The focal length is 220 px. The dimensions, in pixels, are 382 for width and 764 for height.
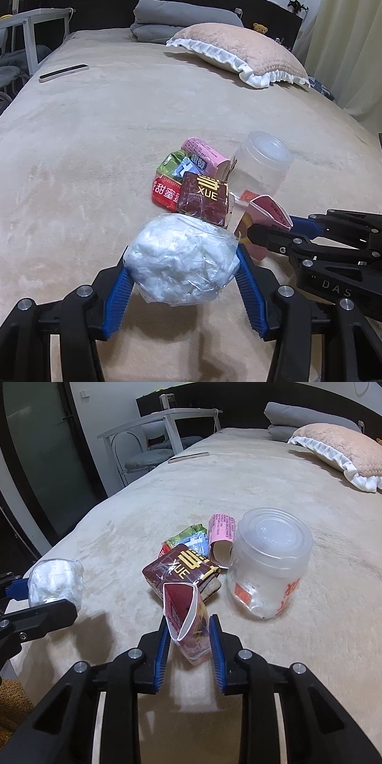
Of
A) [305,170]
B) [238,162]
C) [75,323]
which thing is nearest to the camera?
[75,323]

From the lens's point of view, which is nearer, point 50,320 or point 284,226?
point 50,320

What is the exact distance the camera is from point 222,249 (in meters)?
0.101

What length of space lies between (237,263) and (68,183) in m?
0.205

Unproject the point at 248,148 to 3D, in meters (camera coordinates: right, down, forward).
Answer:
(0.062, -0.045, 0.222)

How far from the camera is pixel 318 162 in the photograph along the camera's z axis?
38.2 centimetres

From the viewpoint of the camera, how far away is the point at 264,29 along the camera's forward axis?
1.563 metres

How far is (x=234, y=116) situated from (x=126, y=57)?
20.12 inches

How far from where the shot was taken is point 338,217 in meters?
0.167

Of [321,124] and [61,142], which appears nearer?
[61,142]

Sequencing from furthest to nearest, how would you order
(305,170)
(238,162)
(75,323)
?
1. (305,170)
2. (238,162)
3. (75,323)

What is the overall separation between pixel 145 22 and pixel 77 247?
128.2 cm

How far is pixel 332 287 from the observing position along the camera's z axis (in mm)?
94

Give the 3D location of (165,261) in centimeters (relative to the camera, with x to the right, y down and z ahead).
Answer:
(-1.2, 3.3, 9.5)

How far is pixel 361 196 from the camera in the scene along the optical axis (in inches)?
13.59

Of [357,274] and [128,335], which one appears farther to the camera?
[128,335]

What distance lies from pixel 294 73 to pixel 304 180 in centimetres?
77.1

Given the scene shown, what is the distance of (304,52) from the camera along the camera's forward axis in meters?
1.611

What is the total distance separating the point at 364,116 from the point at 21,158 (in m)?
1.688

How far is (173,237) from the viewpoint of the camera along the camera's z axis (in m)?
0.100

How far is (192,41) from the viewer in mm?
653

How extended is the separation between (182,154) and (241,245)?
164mm

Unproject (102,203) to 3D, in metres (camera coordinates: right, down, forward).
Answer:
(-0.093, 0.013, 0.215)
